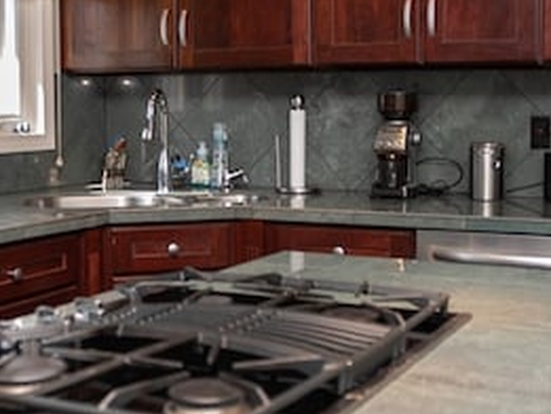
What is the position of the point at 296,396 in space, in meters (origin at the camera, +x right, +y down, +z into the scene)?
(0.02, 0.20, 1.06)

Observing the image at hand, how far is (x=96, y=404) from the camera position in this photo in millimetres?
1064

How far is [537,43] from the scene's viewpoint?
3408mm

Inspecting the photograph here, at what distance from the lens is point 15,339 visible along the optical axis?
4.25 ft

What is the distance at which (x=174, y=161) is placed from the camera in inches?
171

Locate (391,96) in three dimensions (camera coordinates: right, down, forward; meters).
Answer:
(0.43, -0.41, 3.75)

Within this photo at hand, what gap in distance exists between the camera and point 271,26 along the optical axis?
3.78 meters

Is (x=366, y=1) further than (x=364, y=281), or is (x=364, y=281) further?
(x=366, y=1)

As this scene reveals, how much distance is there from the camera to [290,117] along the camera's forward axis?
160 inches

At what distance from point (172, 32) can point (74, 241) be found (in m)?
1.07

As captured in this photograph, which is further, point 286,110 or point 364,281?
point 286,110

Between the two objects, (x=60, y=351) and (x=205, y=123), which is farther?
(x=205, y=123)

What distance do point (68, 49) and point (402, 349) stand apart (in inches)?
123

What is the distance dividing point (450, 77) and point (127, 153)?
4.85 ft

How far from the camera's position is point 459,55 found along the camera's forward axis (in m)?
3.52

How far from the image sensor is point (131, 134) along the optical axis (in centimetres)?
449

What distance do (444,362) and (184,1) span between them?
2.84 m

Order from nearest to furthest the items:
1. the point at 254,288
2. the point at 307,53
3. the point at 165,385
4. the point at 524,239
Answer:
the point at 165,385 → the point at 254,288 → the point at 524,239 → the point at 307,53

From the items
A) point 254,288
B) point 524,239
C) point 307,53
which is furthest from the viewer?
point 307,53

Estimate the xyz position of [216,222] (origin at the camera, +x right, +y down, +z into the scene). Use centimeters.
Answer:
(-21, 6, 354)

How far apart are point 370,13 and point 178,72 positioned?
96cm

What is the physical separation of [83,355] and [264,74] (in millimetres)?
3098

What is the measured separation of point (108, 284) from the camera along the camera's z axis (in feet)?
11.3
